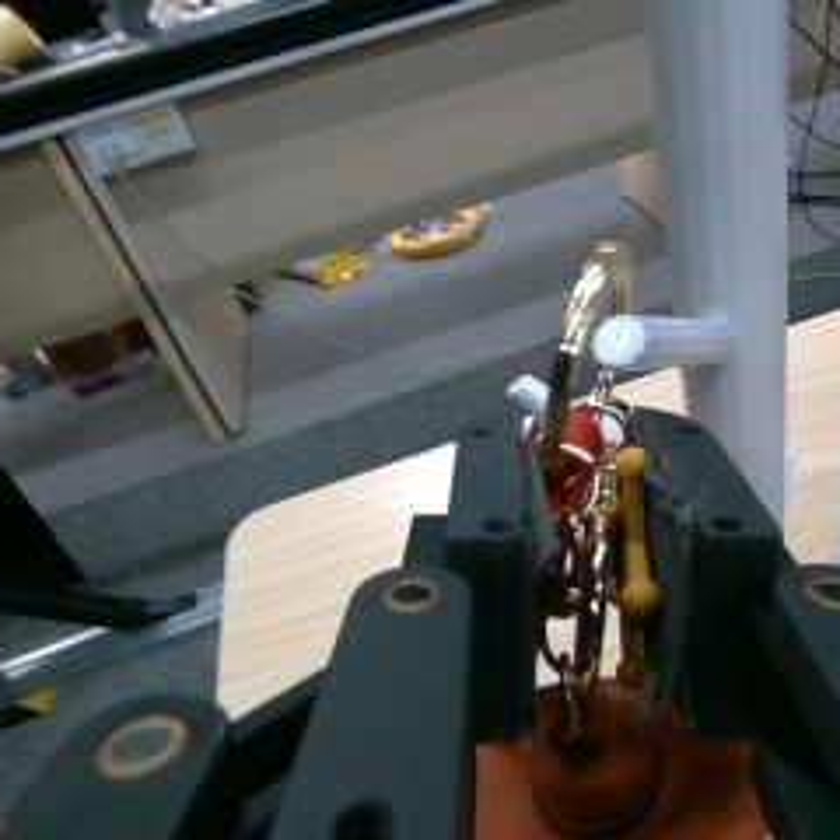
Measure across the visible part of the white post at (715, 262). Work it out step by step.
Actual size ≈ 2.0 cm
Endpoints: (670, 262), (785, 262)
Apparent size = 785 - 670 = 115 px
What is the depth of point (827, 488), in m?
0.351
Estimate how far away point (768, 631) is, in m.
0.075
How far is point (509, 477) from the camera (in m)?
0.090
